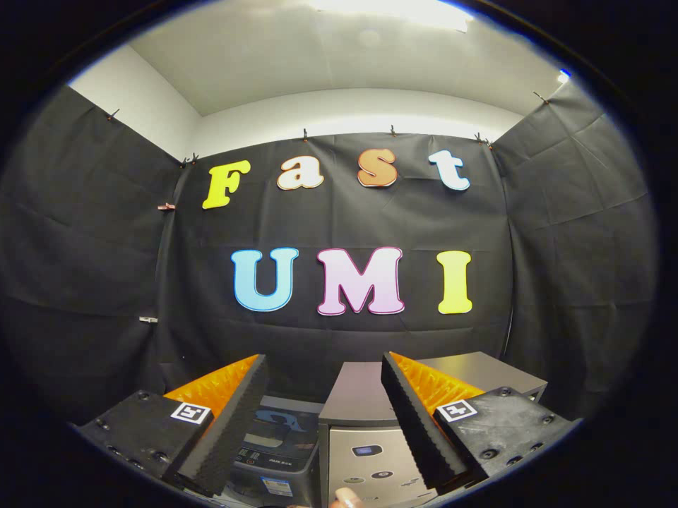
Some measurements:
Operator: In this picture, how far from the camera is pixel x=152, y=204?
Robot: It's about 986 mm away.
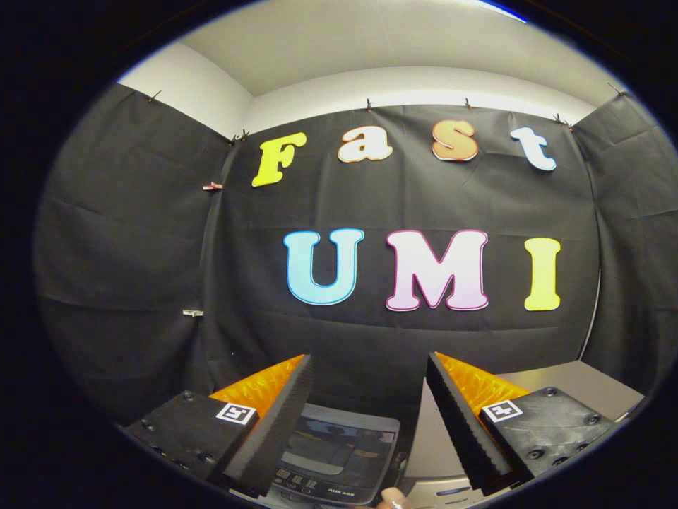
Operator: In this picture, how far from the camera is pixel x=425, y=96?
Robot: It's about 889 mm away.
